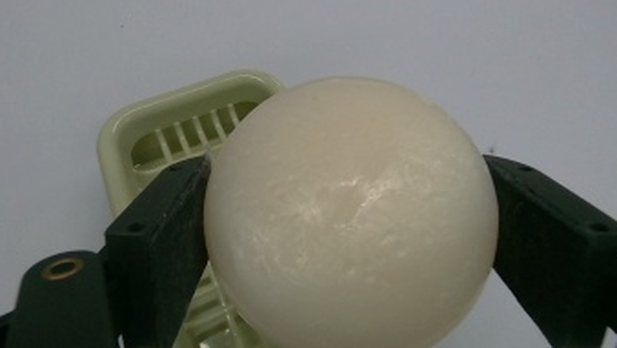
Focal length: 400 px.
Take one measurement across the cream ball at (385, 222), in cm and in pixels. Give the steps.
True size ≈ 6.0 cm
Edge pixels: (206, 222), (495, 222)
Apparent size = 495 - 206 = 289 px
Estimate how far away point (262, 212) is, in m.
0.08
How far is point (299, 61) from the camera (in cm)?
23.3
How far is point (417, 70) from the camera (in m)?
0.23
